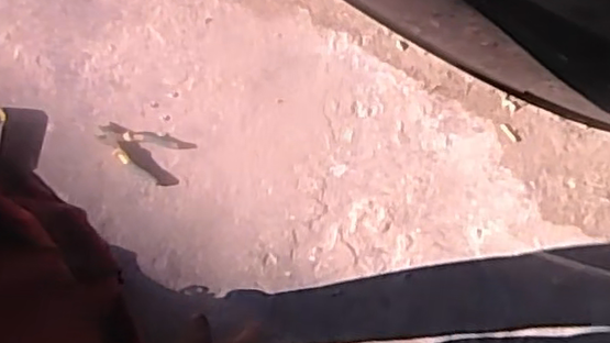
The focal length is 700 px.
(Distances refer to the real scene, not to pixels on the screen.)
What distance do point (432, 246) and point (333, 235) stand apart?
21.4cm

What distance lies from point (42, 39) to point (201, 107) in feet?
1.43

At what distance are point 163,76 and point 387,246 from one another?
2.125 feet

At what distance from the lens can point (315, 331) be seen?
4.826 feet

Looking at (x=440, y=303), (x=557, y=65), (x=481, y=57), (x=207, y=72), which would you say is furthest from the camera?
(x=207, y=72)

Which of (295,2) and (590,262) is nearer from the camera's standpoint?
(590,262)

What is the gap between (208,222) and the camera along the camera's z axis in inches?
60.24

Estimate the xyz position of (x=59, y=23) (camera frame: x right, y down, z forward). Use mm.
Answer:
(-594, -358, 1671)

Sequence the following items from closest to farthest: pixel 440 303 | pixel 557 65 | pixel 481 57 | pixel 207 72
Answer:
1. pixel 557 65
2. pixel 481 57
3. pixel 440 303
4. pixel 207 72

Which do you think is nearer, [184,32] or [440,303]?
[440,303]

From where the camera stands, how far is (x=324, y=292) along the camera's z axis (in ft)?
4.91

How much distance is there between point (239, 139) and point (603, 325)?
2.872 ft

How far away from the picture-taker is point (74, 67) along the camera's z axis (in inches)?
64.84

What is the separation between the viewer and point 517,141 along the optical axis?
1.58 meters

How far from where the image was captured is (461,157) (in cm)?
155.1

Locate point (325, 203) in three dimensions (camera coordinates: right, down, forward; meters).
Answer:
(0.046, 0.071, 1.536)

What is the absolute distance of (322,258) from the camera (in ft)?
4.96

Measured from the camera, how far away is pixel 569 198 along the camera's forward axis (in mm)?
1551

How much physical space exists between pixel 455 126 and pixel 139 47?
76.0 cm

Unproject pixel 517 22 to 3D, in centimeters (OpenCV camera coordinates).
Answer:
(31.9, -22.4, 105.7)

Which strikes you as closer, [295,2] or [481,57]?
[481,57]

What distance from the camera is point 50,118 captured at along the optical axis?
1.61 m

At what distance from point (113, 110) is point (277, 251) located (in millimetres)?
509
